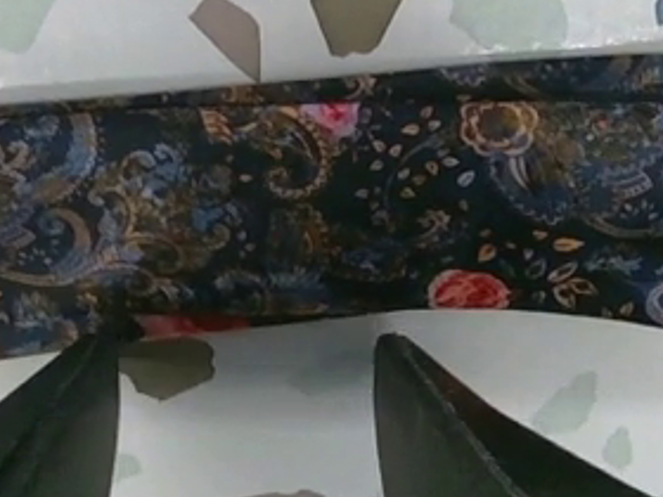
depth at pixel (34, 169): 13cm
pixel (86, 389) depth from viewpoint: 12cm
direct distance pixel (259, 325)–pixel (86, 389): 4cm
depth to pixel (223, 79): 13cm
nearer of pixel (505, 131) and pixel (259, 325): Pixel (505, 131)
measured distance pixel (223, 79) to pixel (34, 169): 3cm
